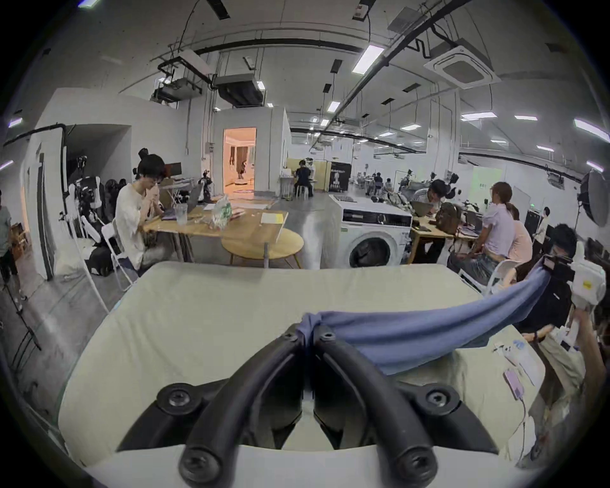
[request] how far is the spot at (x=211, y=378) from the spot at (x=289, y=254) in real life
Round it. Tell me briefly.
[reply] They're about 1.1 m apart.
[request] Looking at this photo, is the spot at (x=199, y=187) farther from the camera than the spot at (x=407, y=100)?
[reply] no
[request] Would the spot at (x=432, y=205) be farther from the viewpoint than the spot at (x=168, y=145)?
[reply] no
